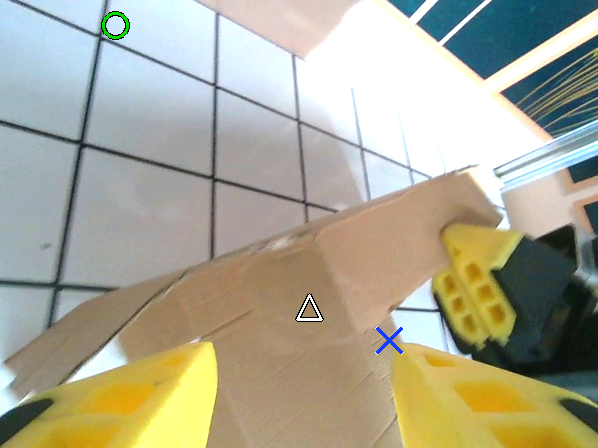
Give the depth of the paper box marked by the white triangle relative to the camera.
164 millimeters
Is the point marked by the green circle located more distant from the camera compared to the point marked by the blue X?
Nope
